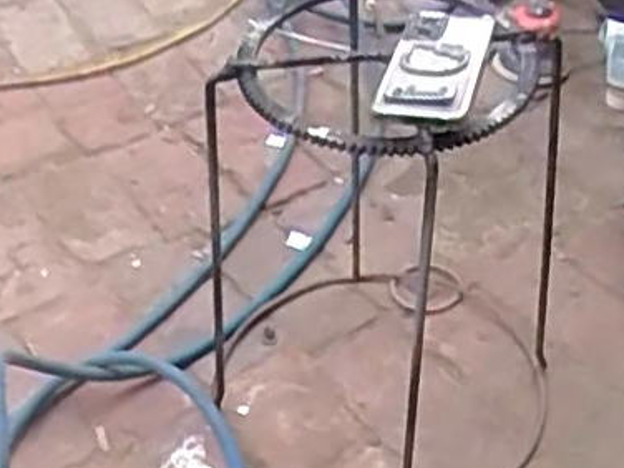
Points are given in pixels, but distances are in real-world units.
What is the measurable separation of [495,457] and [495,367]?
11.0cm

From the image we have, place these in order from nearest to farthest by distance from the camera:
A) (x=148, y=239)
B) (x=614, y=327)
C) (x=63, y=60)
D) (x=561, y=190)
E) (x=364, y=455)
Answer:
(x=364, y=455), (x=614, y=327), (x=148, y=239), (x=561, y=190), (x=63, y=60)

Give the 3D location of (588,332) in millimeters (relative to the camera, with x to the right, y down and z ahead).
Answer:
(321, 115, 1157)

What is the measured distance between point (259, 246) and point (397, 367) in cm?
26.5

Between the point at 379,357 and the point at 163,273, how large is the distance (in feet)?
0.946

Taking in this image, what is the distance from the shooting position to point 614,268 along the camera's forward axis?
124.1cm

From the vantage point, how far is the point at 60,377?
3.503 feet

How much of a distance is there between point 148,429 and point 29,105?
0.642 metres

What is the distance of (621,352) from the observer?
113.1cm

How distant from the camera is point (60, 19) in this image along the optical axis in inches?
65.32

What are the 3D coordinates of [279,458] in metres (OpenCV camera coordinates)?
(-0.033, 0.233, 1.054)

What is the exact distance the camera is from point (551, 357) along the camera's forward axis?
1.127 meters

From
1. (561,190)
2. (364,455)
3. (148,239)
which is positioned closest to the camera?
(364,455)

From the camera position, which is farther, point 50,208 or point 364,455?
point 50,208

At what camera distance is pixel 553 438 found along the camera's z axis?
1052mm

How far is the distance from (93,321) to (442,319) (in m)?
0.406

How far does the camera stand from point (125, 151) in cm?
143.4

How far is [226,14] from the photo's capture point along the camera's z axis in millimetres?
1658

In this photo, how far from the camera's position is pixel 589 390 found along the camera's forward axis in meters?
1.099

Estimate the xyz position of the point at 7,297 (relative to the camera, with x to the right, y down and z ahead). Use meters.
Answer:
(-0.356, 0.075, 1.203)

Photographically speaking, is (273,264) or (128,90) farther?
(128,90)

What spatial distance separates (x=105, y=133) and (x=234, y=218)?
0.284m
